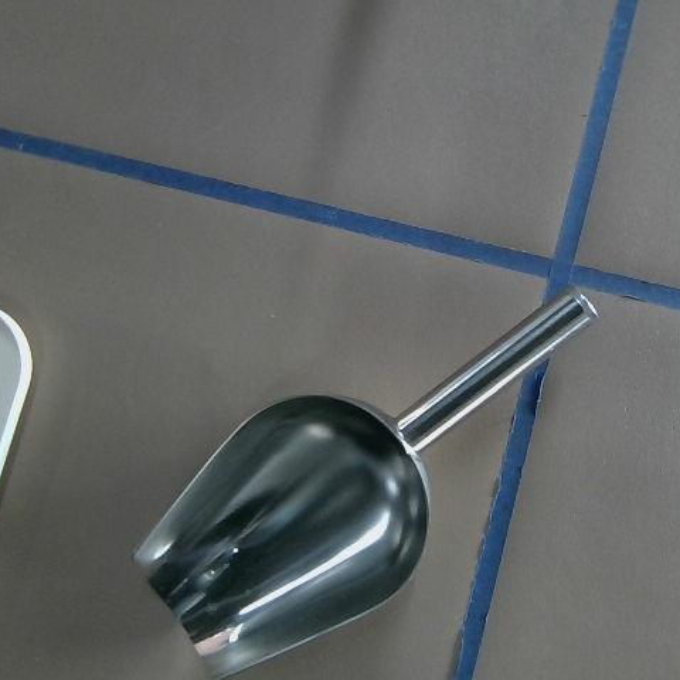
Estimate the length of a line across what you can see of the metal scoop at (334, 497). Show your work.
Physical size ≈ 20.6 cm
Endpoints: (170, 607), (547, 356)
Size in pixels = √((547 − 170)² + (607 − 356)²) = 453 px
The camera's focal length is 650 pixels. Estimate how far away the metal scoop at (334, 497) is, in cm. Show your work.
Depth = focal length × physical size ÷ size in pixels = 650 × 20.6 ÷ 453 = 29.6 cm
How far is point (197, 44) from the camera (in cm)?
34.4
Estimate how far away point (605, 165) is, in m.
0.326
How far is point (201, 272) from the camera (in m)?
0.332
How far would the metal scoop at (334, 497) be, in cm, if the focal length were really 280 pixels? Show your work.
Depth = focal length × physical size ÷ size in pixels = 280 × 20.6 ÷ 453 = 12.7 cm
